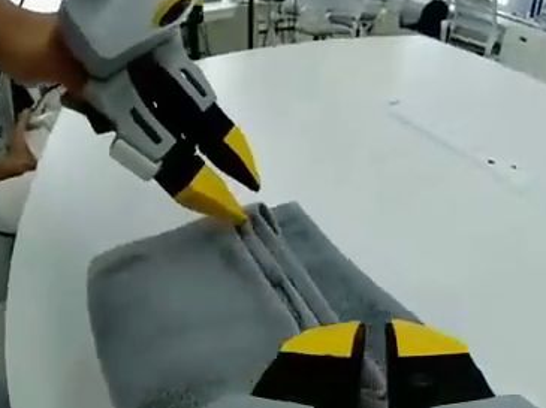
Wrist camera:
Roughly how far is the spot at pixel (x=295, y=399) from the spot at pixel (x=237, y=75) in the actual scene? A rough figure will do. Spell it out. twenty-six inches
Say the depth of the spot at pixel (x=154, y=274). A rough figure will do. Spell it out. nine inches
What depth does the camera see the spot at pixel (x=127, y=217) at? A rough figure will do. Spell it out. twelve inches
